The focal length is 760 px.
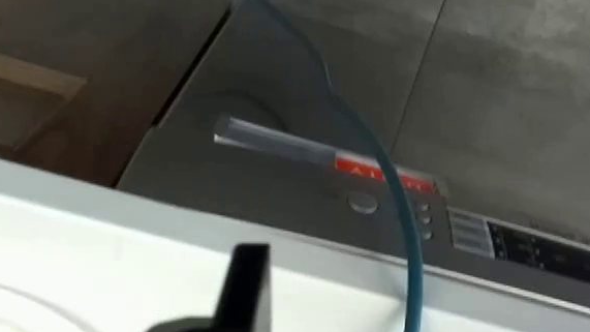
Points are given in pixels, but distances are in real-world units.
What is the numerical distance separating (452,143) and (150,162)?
40.9cm

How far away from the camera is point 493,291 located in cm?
43.3

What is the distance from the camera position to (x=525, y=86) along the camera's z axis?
119.7cm

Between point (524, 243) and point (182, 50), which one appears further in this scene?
point (182, 50)

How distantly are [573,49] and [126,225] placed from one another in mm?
975

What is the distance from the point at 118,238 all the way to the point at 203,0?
750 millimetres

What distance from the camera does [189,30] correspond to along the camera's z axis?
90.1 cm

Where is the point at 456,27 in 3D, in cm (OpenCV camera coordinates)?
(25.0, -21.4, 117.7)

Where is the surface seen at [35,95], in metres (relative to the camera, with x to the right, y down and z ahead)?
(-0.197, -0.053, 0.591)

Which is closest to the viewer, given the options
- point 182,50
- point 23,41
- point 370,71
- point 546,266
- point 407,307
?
point 407,307

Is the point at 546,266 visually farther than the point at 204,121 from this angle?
No

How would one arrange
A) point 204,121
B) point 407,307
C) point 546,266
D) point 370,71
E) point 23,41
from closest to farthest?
point 407,307
point 546,266
point 204,121
point 23,41
point 370,71

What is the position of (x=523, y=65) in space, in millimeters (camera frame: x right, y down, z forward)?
(362, -158, 1196)

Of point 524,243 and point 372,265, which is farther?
point 524,243

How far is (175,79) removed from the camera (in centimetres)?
71.5

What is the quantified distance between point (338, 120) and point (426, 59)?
0.54 m

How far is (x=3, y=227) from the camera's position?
0.39m

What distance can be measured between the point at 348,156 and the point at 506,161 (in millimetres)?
283

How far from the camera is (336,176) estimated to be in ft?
1.71

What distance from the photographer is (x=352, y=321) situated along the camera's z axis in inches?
16.12

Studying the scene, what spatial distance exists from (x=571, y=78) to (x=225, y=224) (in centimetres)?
93.4

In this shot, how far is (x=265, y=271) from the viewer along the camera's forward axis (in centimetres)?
14.7

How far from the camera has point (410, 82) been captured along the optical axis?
3.229 feet
